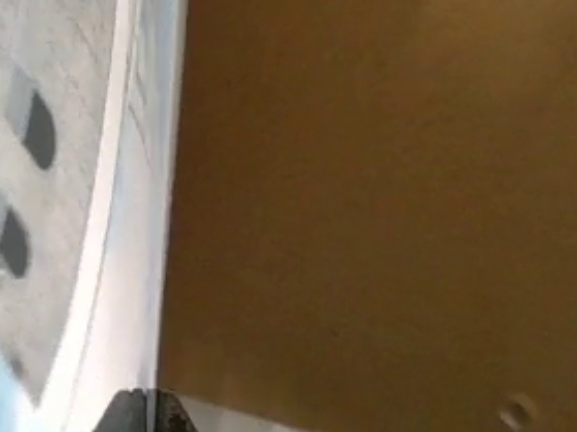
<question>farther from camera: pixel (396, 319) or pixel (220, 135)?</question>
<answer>Pixel (220, 135), I'd say.</answer>
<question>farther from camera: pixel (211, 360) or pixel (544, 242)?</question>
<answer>Pixel (211, 360), I'd say.</answer>
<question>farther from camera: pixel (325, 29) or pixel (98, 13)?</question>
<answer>Pixel (98, 13), I'd say.</answer>
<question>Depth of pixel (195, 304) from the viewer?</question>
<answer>Looks like 16.8 centimeters.</answer>
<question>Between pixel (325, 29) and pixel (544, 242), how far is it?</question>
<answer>Straight line: 5.3 centimeters.</answer>
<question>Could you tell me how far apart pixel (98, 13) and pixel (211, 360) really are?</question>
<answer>Approximately 8.0 centimeters.</answer>
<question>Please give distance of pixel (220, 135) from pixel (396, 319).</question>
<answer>Best guess: 5.1 centimeters.</answer>
